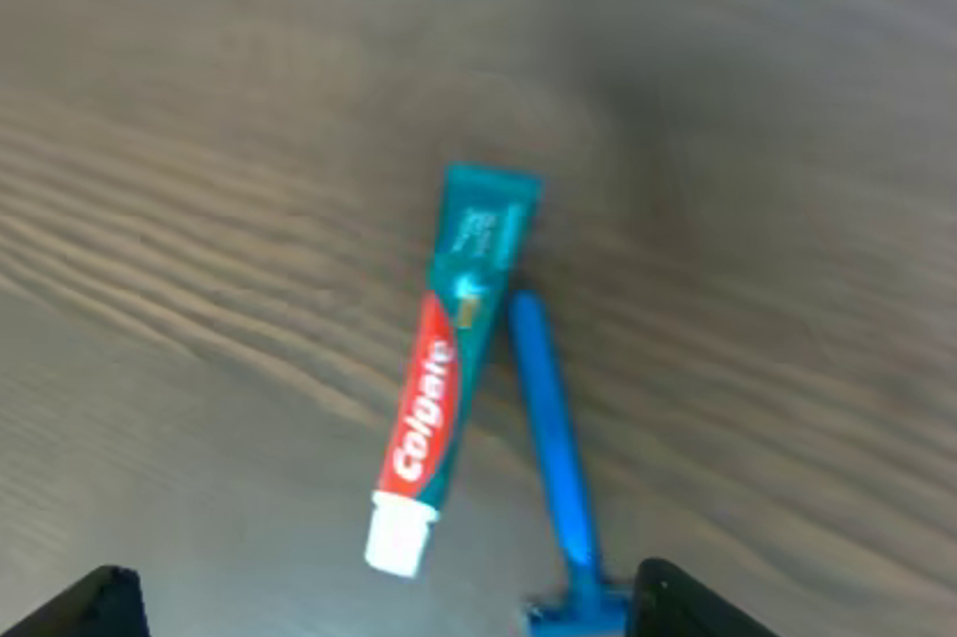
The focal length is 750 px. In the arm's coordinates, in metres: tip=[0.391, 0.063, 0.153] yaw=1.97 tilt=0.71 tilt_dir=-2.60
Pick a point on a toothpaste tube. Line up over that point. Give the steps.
Toothpaste tube: pixel (491, 196)
Spot straight below the gripper: (418, 558)
Gap right in the picture ≈ 0.027 m
Gap up in the picture ≈ 0.126 m
Picture right, in the arm's axes = (cos(yaw), sin(yaw)) = (cos(1.97), sin(1.97)) = (-0.389, 0.921)
Picture up, in the arm's axes = (-sin(yaw), cos(yaw)) = (-0.921, -0.389)
Move = gap right * picture right + gap up * picture up = 0.027 * (-0.389, 0.921) + 0.126 * (-0.921, -0.389) = (-0.127, -0.024) m
Goal = tip + move = (0.391, 0.063) + (-0.127, -0.024) = (0.264, 0.039) m
Distance to move = sqrt((-0.127)^2 + (-0.024)^2) = 0.129 m
Lined up before the move (within 0.02 m)? 0.129 >= 0.02, so no
